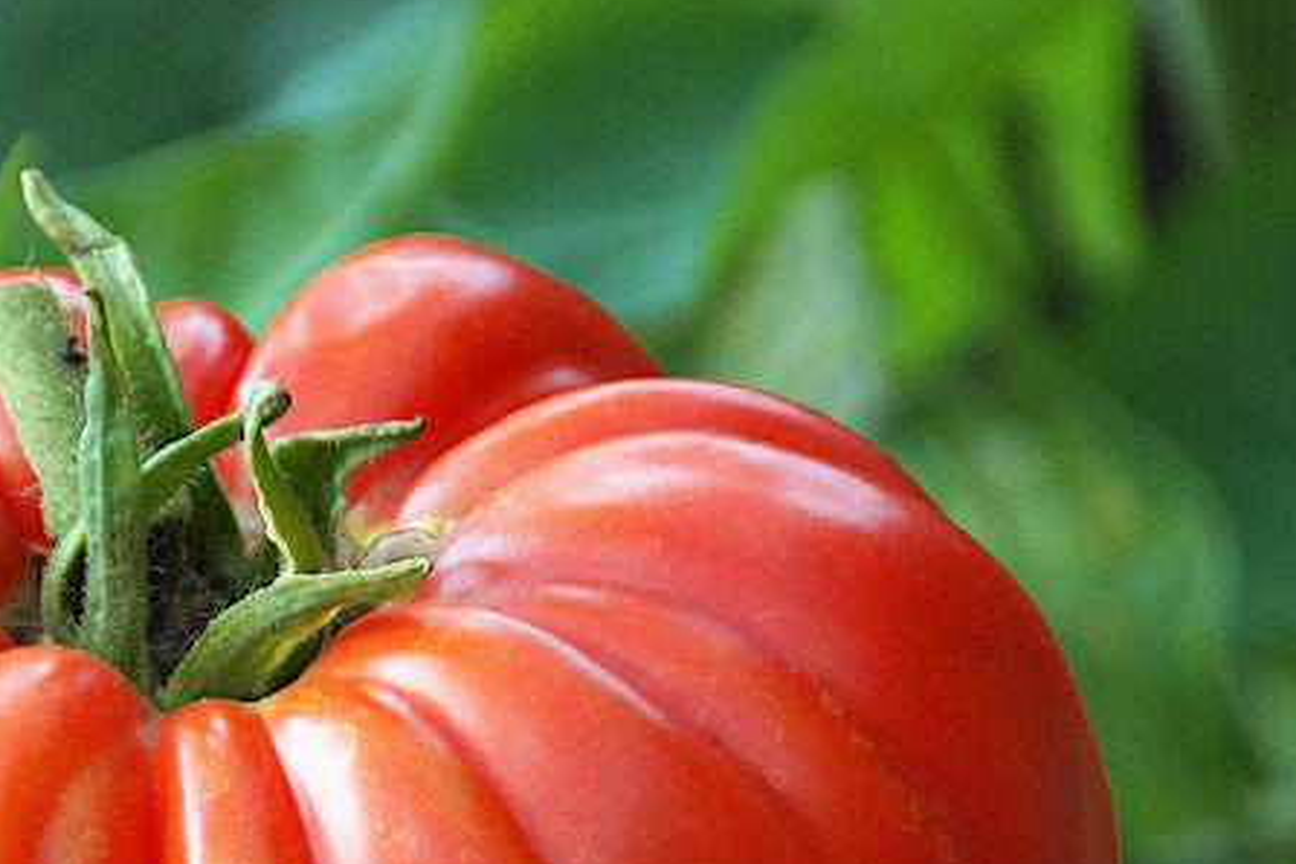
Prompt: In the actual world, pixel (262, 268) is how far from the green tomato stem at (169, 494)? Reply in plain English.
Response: 125 millimeters or so.

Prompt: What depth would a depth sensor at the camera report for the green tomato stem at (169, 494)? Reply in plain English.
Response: Depth: 325 millimeters.

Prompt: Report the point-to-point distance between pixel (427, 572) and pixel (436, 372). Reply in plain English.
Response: About 29 millimeters.

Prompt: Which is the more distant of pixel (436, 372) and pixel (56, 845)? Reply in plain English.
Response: It would be pixel (436, 372).

